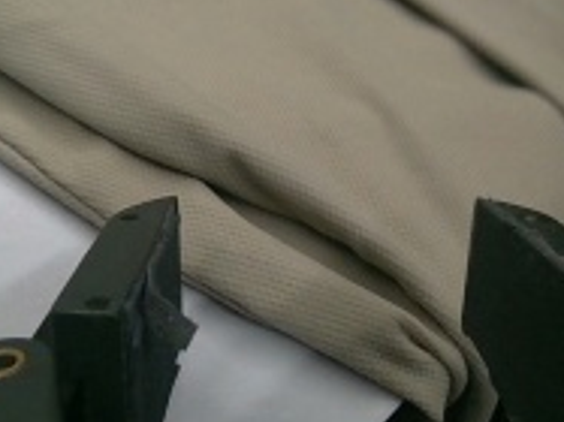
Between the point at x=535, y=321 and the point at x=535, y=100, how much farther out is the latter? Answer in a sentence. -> Depth-wise, the point at x=535, y=100 exceeds the point at x=535, y=321 by 9.9 centimeters.
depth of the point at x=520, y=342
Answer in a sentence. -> The distance from the camera to the point at x=520, y=342 comes out to 8.5 centimeters.
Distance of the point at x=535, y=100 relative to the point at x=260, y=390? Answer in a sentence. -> The point at x=535, y=100 lies at a distance from the point at x=260, y=390 of about 11.6 centimeters.
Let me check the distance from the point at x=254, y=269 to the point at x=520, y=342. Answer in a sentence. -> The point at x=254, y=269 and the point at x=520, y=342 are 5.0 centimeters apart.
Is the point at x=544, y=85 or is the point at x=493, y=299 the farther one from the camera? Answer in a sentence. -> Of the point at x=544, y=85 and the point at x=493, y=299, the more distant from the viewpoint is the point at x=544, y=85.
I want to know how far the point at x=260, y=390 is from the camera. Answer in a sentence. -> The distance from the camera to the point at x=260, y=390 comes out to 11.5 centimeters.
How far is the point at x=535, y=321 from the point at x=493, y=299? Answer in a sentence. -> A straight line from the point at x=535, y=321 to the point at x=493, y=299 would be 1.0 centimeters long.
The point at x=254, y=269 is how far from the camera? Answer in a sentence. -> The point at x=254, y=269 sits 12.0 centimeters from the camera.
